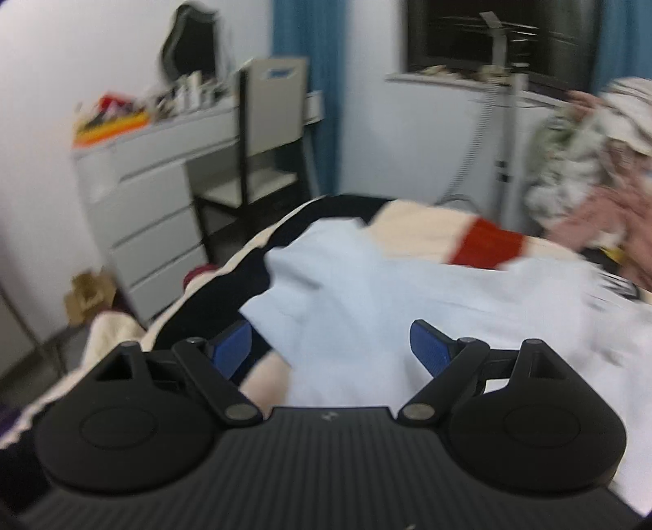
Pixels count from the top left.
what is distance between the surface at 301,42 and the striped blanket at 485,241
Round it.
The surface at 301,42 and the striped blanket at 485,241 sit about 165 centimetres from each other.
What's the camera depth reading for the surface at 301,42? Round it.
The estimated depth of the surface at 301,42 from the camera is 143 centimetres.
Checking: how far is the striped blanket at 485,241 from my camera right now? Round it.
The striped blanket at 485,241 is at a depth of 33 centimetres.
